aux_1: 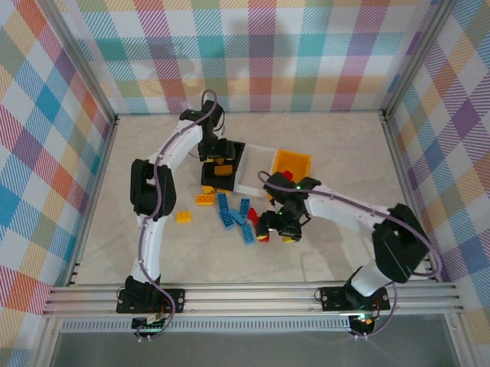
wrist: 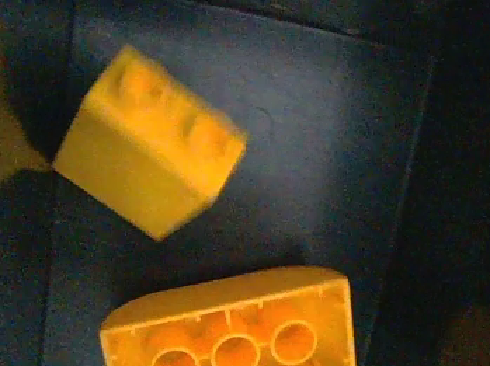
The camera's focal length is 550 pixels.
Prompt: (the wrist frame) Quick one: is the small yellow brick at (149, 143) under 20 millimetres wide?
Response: no

